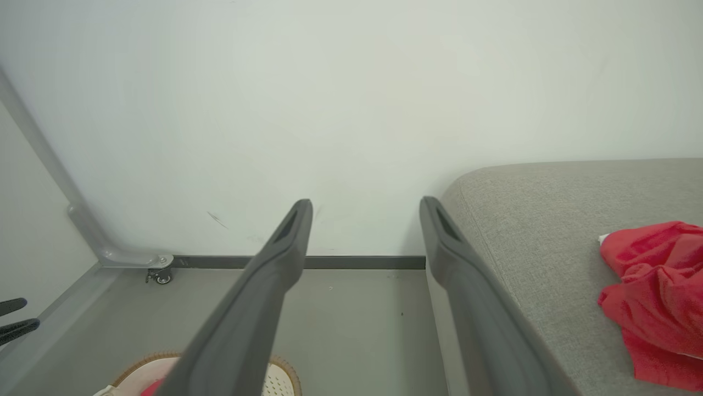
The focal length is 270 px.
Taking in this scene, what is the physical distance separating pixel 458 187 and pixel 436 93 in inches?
6.35

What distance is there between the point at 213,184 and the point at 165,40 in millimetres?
286

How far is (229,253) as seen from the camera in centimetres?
73.7

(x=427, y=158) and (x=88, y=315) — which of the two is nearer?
(x=427, y=158)

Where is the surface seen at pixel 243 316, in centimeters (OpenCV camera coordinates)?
(-2.6, 2.9, 6.5)

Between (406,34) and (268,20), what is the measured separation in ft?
0.698

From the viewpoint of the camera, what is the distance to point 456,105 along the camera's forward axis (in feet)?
1.517

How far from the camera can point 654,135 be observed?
454 mm

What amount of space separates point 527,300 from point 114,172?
80.7cm

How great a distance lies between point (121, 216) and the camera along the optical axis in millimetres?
683

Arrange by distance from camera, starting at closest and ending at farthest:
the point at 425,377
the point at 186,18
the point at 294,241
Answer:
1. the point at 294,241
2. the point at 186,18
3. the point at 425,377

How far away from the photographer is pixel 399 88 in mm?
456

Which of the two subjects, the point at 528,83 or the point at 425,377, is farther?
the point at 425,377

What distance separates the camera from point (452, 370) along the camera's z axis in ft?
1.184

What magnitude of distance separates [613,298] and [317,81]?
0.460 m

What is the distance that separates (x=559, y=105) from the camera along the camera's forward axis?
444 millimetres

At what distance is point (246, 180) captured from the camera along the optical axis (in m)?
0.595

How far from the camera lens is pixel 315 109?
49.1 cm

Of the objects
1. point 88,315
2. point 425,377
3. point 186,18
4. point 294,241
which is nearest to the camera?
point 294,241

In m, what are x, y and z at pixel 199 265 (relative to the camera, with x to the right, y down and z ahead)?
(-0.428, 0.194, 0.761)

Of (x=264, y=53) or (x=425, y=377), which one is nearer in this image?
(x=264, y=53)

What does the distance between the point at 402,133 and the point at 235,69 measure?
1.022ft

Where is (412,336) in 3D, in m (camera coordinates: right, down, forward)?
(0.130, 0.299, 0.581)
